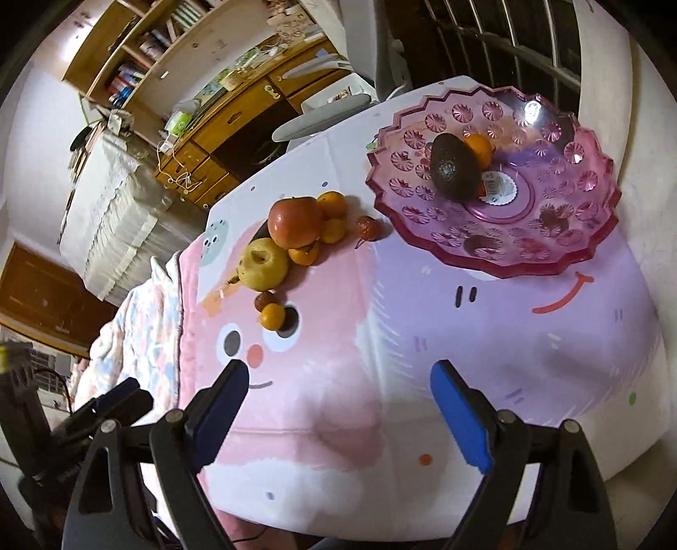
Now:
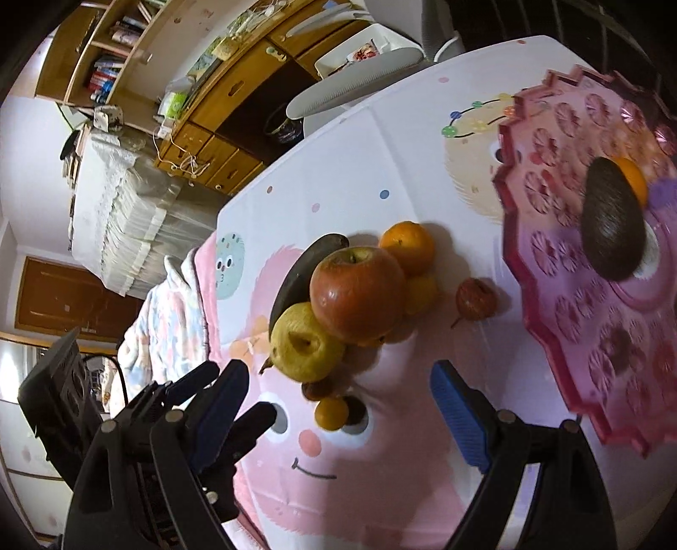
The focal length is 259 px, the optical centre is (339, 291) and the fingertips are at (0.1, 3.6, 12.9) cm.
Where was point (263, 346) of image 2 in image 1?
[232, 290]
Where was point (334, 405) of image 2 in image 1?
[276, 307]
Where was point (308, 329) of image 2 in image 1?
[264, 248]
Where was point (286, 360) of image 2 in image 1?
[247, 266]
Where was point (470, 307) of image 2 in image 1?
[361, 226]
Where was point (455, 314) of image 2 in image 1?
[357, 240]
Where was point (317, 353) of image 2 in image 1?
[267, 262]
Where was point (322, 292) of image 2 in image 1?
[275, 218]
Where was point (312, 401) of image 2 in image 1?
[260, 311]
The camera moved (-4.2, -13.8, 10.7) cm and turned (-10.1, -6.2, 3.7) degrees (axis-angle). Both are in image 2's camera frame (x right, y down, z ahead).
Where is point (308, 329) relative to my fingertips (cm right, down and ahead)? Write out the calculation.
In image 1: (264, 248)
Lens distortion: small
With the camera's turn undone = (264, 248) rotated by (10.1, 6.2, -3.7) degrees = (287, 205)
Parallax in y = 205 - 329 = -124 px
Pixels from centre = 205 - 291 = -86 px
Depth = (focal length * move down - pixels from centre * move ahead) / parallax = (259 * (-13.8) - (-86) * 10.7) / (-124) = (-3574.2 - (-920.2)) / (-124) = -2654 / (-124) = 21.4 cm
Right of the camera = (x - centre x) * depth / focal length = (308 - 339) * 21.4 / 259 = -2.6 cm
Down from the camera = (y - centre y) * depth / focal length = (329 - 291) * 21.4 / 259 = 3.1 cm
Offset = (right, down, depth) - fingertips = (-2.6, 3.1, 21.4) - (0.1, 3.6, 12.9) = (-2.7, -0.5, 8.5) cm
Between the fingers? no
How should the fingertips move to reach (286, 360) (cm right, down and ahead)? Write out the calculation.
In image 1: (247, 266)
Lens distortion: small
With the camera's turn undone = (247, 266) rotated by (10.1, 6.2, -3.7) degrees = (272, 225)
Parallax in y = 225 - 360 = -135 px
Pixels from centre = 225 - 291 = -66 px
Depth = (focal length * move down - pixels from centre * move ahead) / parallax = (259 * (-13.8) - (-66) * 10.7) / (-135) = (-3574.2 - (-706.2)) / (-135) = -2868 / (-135) = 21.2 cm
Right of the camera: about -4.5 cm
Down from the camera: about 5.9 cm
Offset = (right, down, depth) - fingertips = (-4.5, 5.9, 21.2) - (0.1, 3.6, 12.9) = (-4.6, 2.3, 8.3) cm
Between the fingers? no
